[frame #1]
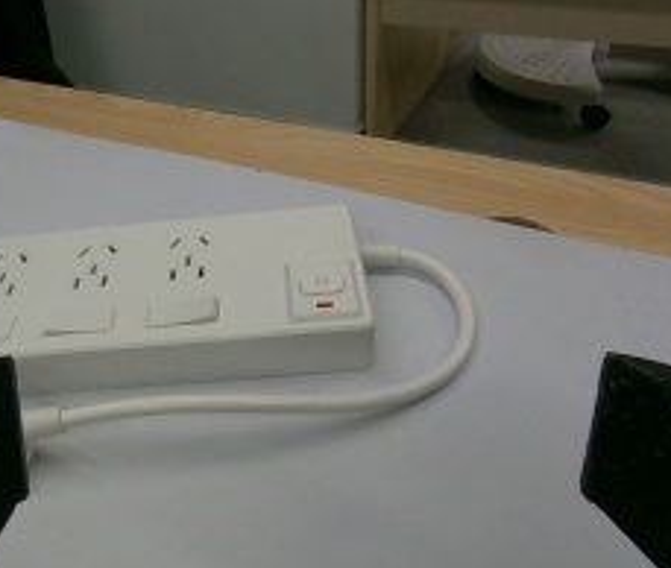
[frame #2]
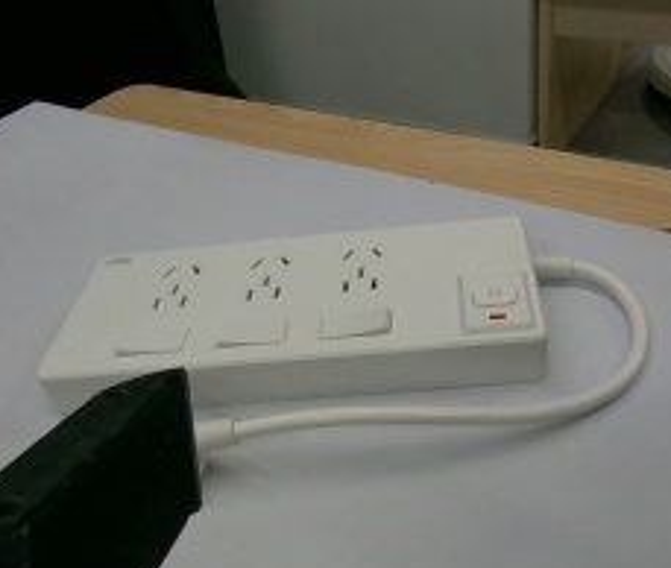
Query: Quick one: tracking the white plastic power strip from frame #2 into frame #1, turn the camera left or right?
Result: left
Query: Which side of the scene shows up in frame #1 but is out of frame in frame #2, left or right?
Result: right
